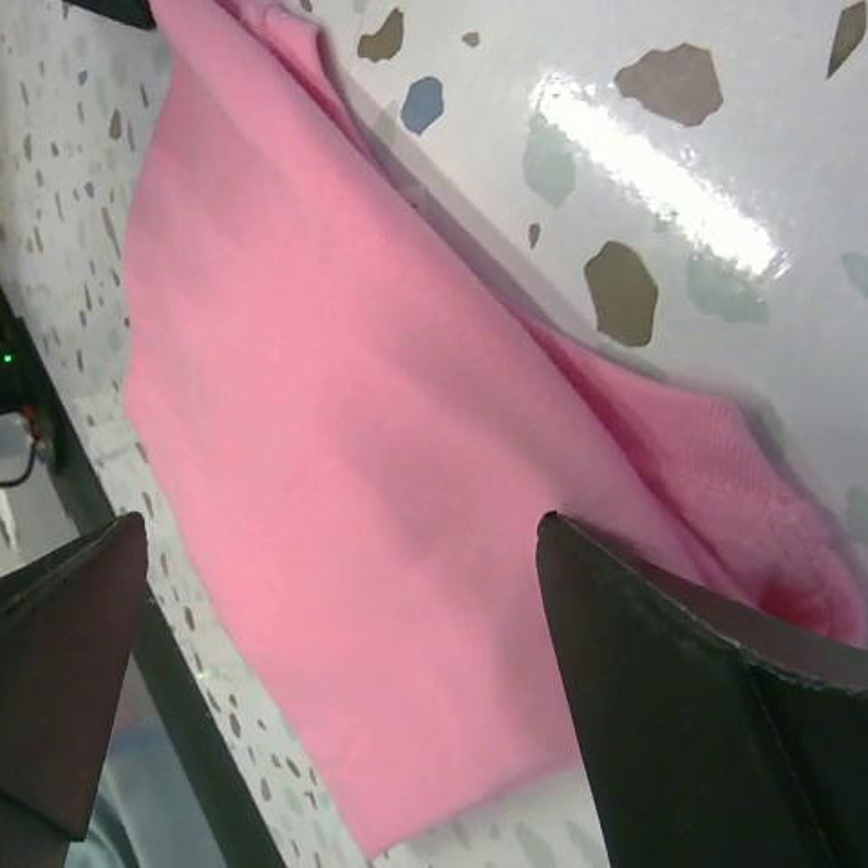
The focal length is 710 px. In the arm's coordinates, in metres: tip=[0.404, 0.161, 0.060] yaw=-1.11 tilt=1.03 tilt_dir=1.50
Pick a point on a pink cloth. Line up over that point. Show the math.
Pink cloth: at (366, 433)
Going straight down, the gripper lands at: (472, 483)
Error right in the picture ~ -0.038 m
Error up in the picture ~ 0.001 m
Picture right, in the arm's axes = (cos(yaw), sin(yaw)) = (cos(-1.11), sin(-1.11)) = (0.445, -0.896)
Picture up, in the arm's axes = (-sin(yaw), cos(yaw)) = (0.896, 0.445)
Move = error right * picture right + error up * picture up = -0.038 * (0.445, -0.896) + 0.001 * (0.896, 0.445) = (-0.016, 0.034) m
Target = tip + move = (0.404, 0.161) + (-0.016, 0.034) = (0.388, 0.195) m
Length of the move = sqrt((-0.016)**2 + 0.034**2) = 0.038 m
Lined up already (within 0.02 m)? 0.038 >= 0.02, so no
